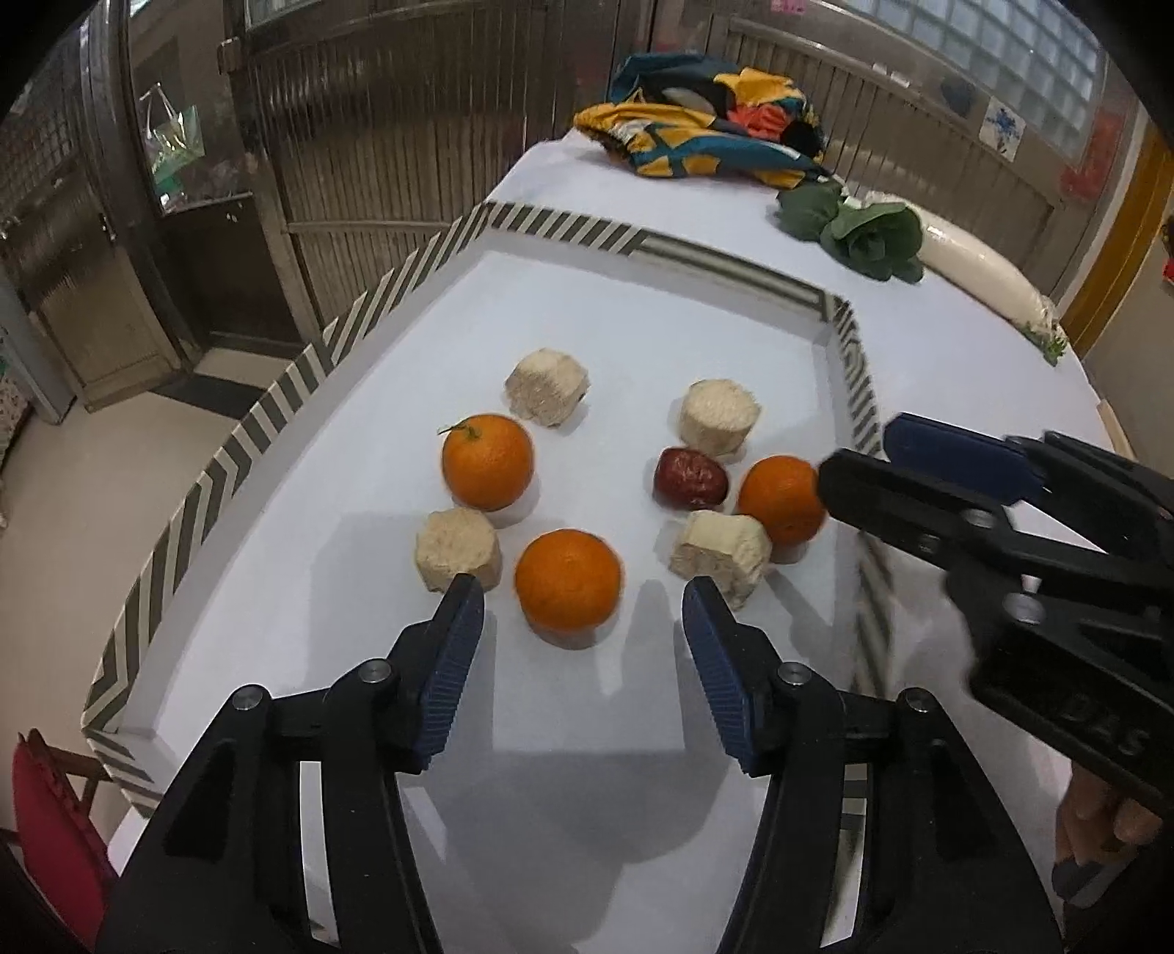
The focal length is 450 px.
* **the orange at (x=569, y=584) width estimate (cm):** 3.1
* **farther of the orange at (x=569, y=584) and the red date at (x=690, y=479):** red date
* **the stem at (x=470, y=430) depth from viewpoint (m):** 0.138
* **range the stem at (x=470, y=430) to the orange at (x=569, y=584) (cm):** 5.7
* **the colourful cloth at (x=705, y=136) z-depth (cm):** 34.1
